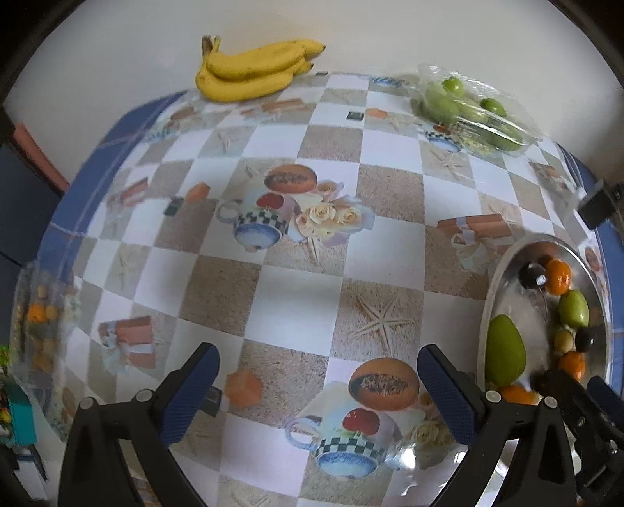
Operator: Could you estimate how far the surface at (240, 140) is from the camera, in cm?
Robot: 25.3 cm.
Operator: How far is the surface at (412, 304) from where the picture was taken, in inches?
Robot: 6.9 in.
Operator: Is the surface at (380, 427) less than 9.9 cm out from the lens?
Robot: No.
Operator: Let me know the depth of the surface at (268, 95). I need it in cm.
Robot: 29.6 cm.
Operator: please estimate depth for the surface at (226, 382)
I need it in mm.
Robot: 162 mm.
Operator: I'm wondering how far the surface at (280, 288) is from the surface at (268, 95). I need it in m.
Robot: 0.317 m.
